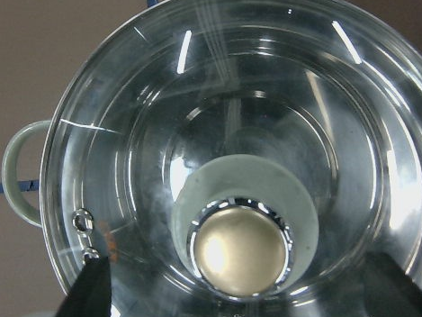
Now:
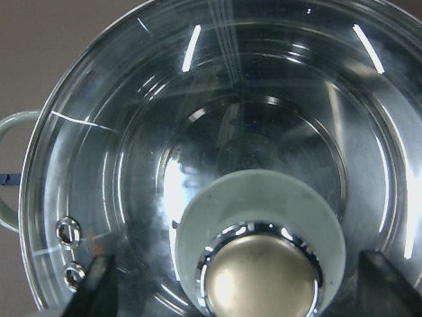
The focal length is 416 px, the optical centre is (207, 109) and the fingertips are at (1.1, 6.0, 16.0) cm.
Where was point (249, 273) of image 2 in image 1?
[229, 240]
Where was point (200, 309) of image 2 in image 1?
[198, 279]
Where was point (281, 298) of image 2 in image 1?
[258, 260]
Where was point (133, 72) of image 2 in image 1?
[131, 78]
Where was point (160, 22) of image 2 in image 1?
[152, 32]
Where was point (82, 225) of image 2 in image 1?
[95, 217]
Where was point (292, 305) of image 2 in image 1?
[269, 266]
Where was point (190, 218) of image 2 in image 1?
[182, 199]
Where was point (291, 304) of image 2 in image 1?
[267, 265]
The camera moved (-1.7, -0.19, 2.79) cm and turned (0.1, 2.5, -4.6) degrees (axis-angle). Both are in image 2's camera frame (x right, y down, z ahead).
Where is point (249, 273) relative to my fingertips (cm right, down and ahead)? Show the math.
Same point in image 1: (229, 240)
Lens distortion: small
With the camera's turn undone = (229, 240) rotated by (-0.1, -2.5, 4.6) degrees = (200, 241)
Shift in x = 200 − 249 = -49 px
Pixels from centre = 200 − 207 = -7 px
Depth = (focal length × move right − pixels from centre × move ahead) / shift = (416 × (-1.7) − (-7) × 2.79) / (-49) = (-707.2 − (-19.53)) / (-49) = -687.67 / (-49) = 14.0 cm
Right of the camera = (x − centre x) × depth / focal length = (249 − 207) × 14.0 / 416 = 1.4 cm
Down from the camera = (y − centre y) × depth / focal length = (273 − 109) × 14.0 / 416 = 5.5 cm
From the fingertips = (right, down, depth) − fingertips = (1.4, 5.5, 14.0) − (1.1, 6.0, 16.0) = (0.3, -0.5, -2.0) cm
Between the fingers? yes
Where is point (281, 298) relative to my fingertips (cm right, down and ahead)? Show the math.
Same point in image 1: (258, 260)
Lens distortion: small
With the camera's turn undone = (258, 260) rotated by (-0.1, -2.5, 4.6) degrees = (227, 263)
Shift in x = 227 − 281 = -54 px
Pixels from centre = 227 − 207 = 20 px
Depth = (focal length × move right − pixels from centre × move ahead) / shift = (416 × (-1.7) − 20 × 2.79) / (-54) = (-707.2 − 55.8) / (-54) = -763 / (-54) = 14.1 cm
Right of the camera = (x − centre x) × depth / focal length = (281 − 207) × 14.1 / 416 = 2.5 cm
Down from the camera = (y − centre y) × depth / focal length = (298 − 109) × 14.1 / 416 = 6.4 cm
From the fingertips = (right, down, depth) − fingertips = (2.5, 6.4, 14.1) − (1.1, 6.0, 16.0) = (1.4, 0.4, -1.9) cm
Between the fingers? yes
